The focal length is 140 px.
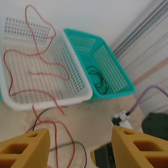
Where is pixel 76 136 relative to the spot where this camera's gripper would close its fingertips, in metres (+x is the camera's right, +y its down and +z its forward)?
(-0.023, 0.138, 0.348)

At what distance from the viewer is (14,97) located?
391mm

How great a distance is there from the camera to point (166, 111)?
736 mm

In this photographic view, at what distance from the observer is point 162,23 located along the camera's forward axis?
2.431 ft

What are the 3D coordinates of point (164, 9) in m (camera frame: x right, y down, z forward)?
(0.424, -0.394, 0.728)

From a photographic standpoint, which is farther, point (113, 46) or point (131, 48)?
point (113, 46)

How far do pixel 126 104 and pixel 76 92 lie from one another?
1.121ft

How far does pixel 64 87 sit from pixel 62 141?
192 millimetres

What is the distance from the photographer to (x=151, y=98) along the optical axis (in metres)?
0.790

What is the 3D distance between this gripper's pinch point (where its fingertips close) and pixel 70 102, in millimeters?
282

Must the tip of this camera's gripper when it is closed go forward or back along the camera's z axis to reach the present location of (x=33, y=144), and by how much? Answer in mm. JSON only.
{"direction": "back", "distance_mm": 26}

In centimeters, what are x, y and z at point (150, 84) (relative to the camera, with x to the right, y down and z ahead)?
(38.3, 0.1, 79.3)

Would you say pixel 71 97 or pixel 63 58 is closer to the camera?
pixel 71 97

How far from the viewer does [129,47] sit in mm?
888

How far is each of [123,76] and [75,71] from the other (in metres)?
0.274

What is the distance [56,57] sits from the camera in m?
0.558

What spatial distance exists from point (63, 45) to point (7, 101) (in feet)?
1.091

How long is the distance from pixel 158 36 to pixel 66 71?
573 millimetres

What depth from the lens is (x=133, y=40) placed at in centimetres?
85.7

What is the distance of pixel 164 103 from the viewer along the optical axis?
0.743 m

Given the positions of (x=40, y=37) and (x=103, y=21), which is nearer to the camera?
(x=40, y=37)

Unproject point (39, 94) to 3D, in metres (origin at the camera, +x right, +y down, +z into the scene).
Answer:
(-0.148, 0.035, 0.443)

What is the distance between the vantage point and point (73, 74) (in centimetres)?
49.3

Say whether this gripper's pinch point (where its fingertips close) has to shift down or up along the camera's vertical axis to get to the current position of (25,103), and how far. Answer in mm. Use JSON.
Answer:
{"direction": "down", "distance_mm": 24}

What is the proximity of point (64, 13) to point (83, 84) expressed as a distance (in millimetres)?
367

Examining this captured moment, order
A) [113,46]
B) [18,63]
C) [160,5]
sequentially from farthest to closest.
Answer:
[113,46]
[160,5]
[18,63]

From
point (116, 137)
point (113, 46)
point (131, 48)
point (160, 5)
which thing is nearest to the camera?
point (116, 137)
